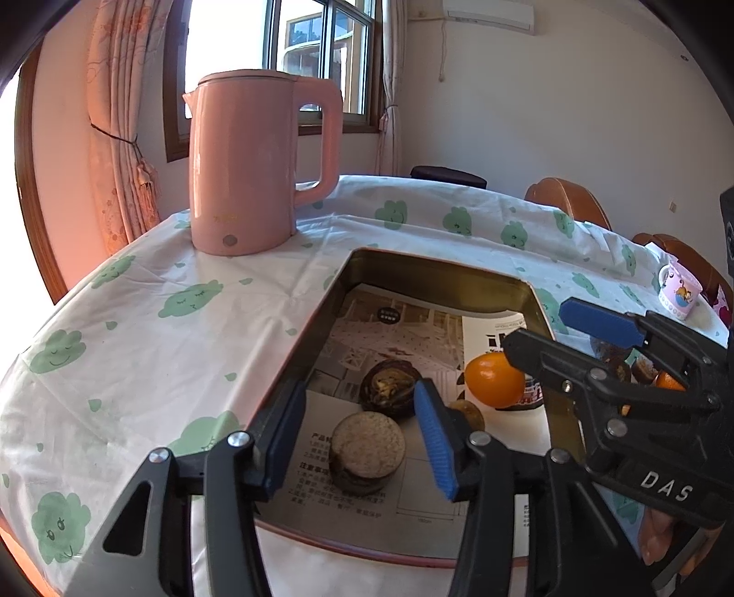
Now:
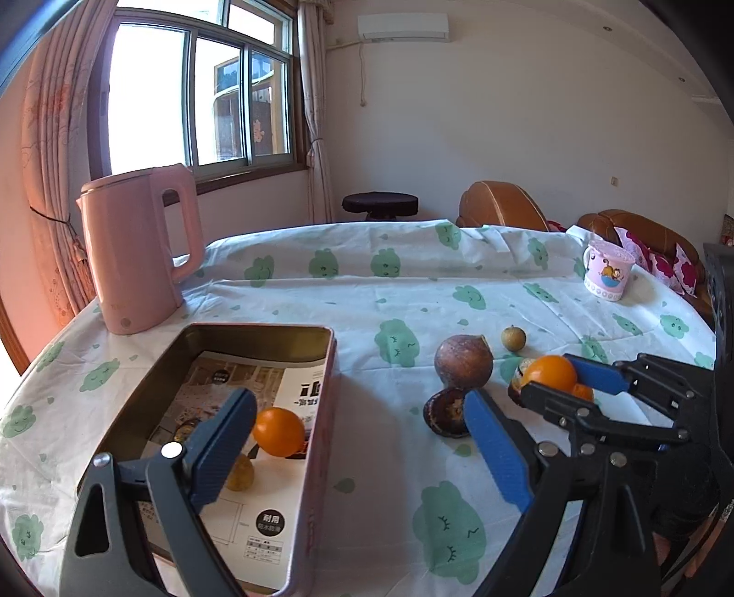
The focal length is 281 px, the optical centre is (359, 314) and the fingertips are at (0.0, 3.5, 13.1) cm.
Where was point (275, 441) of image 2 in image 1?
[507, 388]
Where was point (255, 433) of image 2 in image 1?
[474, 380]
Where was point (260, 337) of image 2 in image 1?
[435, 278]
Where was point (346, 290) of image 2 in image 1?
[484, 251]
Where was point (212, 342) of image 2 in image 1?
[374, 274]
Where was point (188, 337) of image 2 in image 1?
[354, 262]
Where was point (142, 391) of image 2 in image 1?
[318, 317]
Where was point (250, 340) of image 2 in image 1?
[422, 279]
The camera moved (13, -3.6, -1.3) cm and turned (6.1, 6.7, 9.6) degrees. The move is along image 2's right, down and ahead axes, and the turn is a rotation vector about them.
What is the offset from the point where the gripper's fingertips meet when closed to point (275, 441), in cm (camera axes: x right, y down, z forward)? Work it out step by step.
Match in image 1: (507, 388)
Lens distortion: too large to triangulate
Estimated depth ≈ 16.1 cm
Right of the camera ≈ -5.3 cm
Down from the camera ≈ 8.1 cm
Offset = (right, down, depth) − fingertips = (-5.3, 8.1, 16.1) − (0.0, 3.5, 13.1) = (-5.3, 4.6, 3.0) cm
Between the fingers? no
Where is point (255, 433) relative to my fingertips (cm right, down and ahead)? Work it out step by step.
Match in image 1: (474, 380)
Lens distortion: too large to triangulate
Estimated depth ≈ 16.6 cm
Right of the camera ≈ -6.9 cm
Down from the camera ≈ 8.0 cm
Offset = (right, down, depth) − fingertips = (-6.9, 8.0, 16.6) − (0.0, 3.5, 13.1) = (-6.9, 4.5, 3.5) cm
Between the fingers? no
